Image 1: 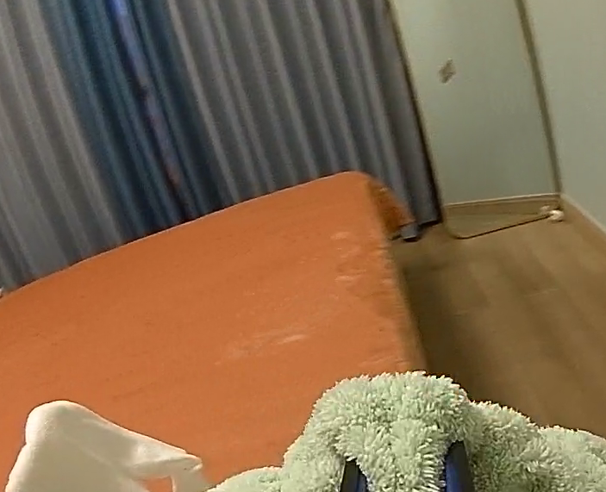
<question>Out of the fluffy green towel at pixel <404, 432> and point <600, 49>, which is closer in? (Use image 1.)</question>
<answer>the fluffy green towel at pixel <404, 432></answer>
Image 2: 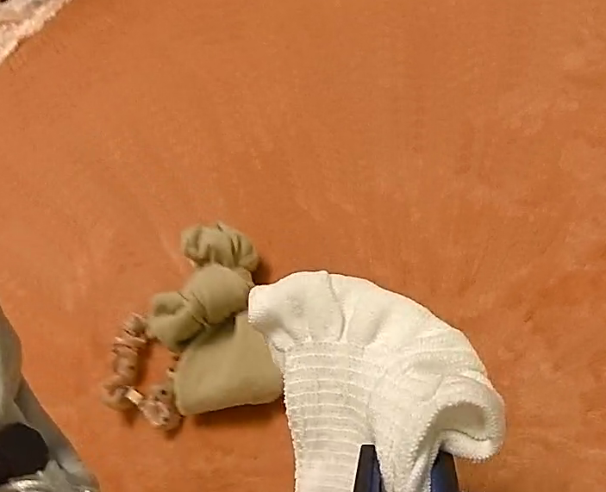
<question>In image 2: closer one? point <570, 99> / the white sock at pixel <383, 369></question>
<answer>the white sock at pixel <383, 369></answer>
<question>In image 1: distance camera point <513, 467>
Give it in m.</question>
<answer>0.11 m</answer>
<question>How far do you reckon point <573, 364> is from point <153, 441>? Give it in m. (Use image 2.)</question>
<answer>0.22 m</answer>
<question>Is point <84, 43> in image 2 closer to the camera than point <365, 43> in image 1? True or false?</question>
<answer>true</answer>
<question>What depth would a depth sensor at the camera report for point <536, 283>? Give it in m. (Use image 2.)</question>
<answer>0.25 m</answer>
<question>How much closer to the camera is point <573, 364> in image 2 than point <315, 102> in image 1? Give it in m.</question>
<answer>1.83 m</answer>
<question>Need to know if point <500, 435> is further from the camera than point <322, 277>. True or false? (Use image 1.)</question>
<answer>false</answer>
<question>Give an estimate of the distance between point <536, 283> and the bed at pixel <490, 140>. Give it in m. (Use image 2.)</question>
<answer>0.12 m</answer>
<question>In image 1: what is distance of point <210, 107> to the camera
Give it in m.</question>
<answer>2.04 m</answer>
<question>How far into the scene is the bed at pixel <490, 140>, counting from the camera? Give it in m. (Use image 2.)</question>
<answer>0.33 m</answer>
